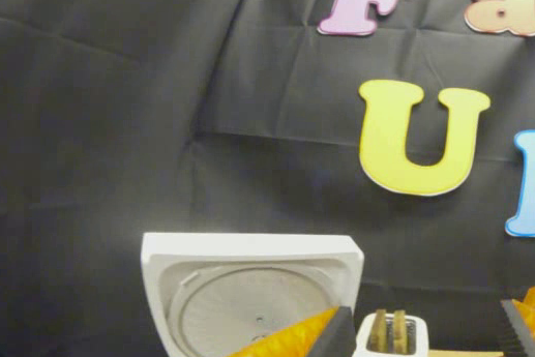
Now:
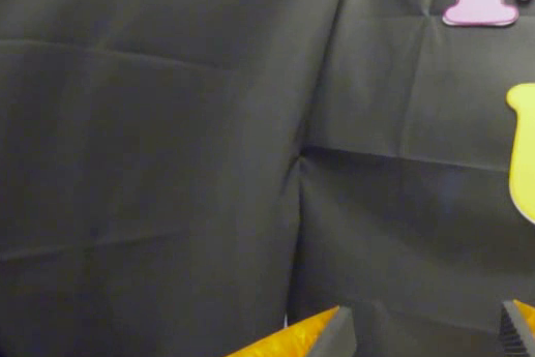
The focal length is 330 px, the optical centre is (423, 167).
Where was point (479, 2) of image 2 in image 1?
[347, 16]
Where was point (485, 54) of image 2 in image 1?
[347, 57]
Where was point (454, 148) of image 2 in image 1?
[316, 129]
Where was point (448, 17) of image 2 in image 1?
[321, 27]
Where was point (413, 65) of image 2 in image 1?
[288, 65]
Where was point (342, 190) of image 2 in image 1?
[227, 166]
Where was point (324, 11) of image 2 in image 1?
[223, 17]
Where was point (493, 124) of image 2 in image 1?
[348, 111]
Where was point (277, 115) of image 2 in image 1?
[179, 101]
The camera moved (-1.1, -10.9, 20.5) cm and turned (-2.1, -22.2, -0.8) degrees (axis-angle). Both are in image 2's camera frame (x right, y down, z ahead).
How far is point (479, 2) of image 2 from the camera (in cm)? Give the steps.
Same point in image 1: (347, 16)
Lens distortion: too large to triangulate
Depth by eye ~ 74.9 cm
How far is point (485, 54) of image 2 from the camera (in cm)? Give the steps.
Same point in image 1: (347, 57)
Lens distortion: too large to triangulate
Depth by eye ~ 73.3 cm
